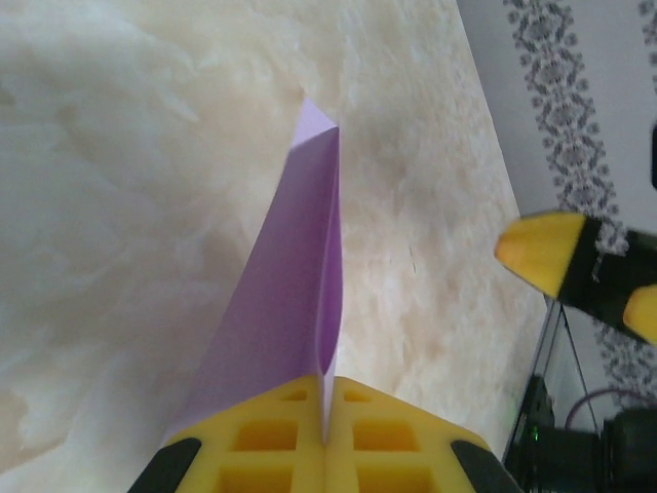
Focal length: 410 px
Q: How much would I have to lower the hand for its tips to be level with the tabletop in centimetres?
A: 8.7
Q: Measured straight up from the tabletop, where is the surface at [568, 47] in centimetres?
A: 9.5
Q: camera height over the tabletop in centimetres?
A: 15.4
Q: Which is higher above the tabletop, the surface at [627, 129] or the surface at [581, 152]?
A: surface at [627, 129]
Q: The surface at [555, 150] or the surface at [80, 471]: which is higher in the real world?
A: surface at [555, 150]
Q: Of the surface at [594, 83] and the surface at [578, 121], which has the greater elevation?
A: surface at [594, 83]
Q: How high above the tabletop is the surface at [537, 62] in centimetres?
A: 5.7
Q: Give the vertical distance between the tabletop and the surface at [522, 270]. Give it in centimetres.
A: 7.8
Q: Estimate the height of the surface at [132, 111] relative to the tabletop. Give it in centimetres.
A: 0.0
